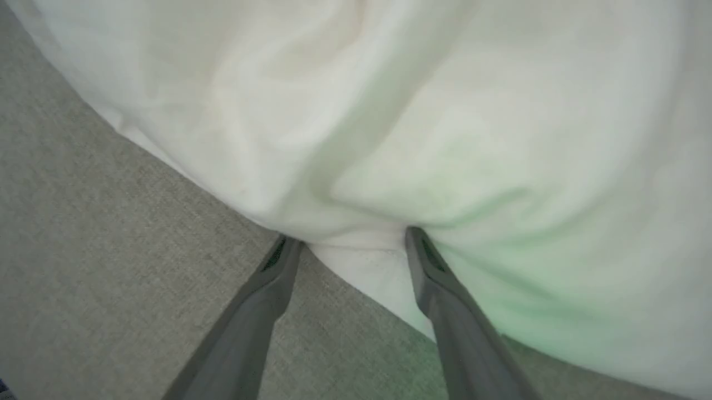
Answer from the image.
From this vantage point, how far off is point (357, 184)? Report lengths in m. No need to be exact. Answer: About 0.09 m.
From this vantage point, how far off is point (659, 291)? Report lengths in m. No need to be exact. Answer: About 0.08 m.
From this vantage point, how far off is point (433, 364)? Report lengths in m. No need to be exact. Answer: About 0.09 m.
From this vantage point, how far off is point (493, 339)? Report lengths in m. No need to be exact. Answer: About 0.06 m.
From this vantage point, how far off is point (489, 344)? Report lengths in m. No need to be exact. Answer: About 0.06 m.
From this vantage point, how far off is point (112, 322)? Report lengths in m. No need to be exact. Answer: About 0.09 m.
